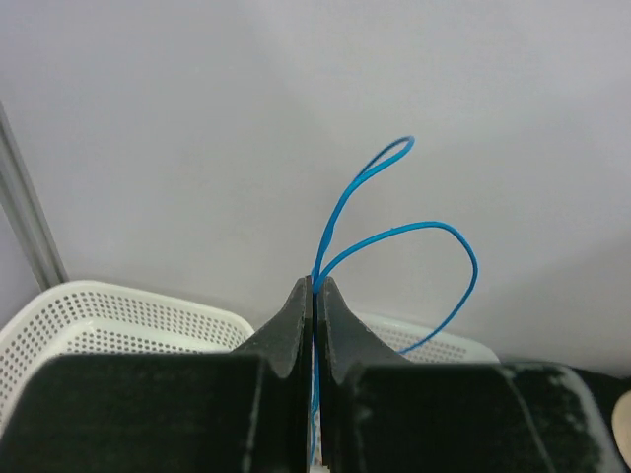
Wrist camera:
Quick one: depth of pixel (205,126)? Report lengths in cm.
46.0 centimetres.
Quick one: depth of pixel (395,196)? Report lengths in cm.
51.1 centimetres.
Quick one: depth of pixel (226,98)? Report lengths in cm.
43.5 centimetres.
